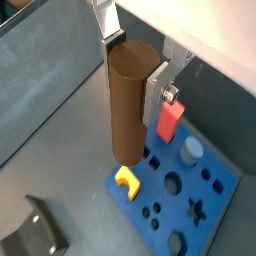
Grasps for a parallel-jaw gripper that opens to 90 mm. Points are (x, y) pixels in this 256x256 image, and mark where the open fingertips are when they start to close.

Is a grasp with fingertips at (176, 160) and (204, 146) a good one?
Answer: Yes

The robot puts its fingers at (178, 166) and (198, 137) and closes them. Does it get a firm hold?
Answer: Yes

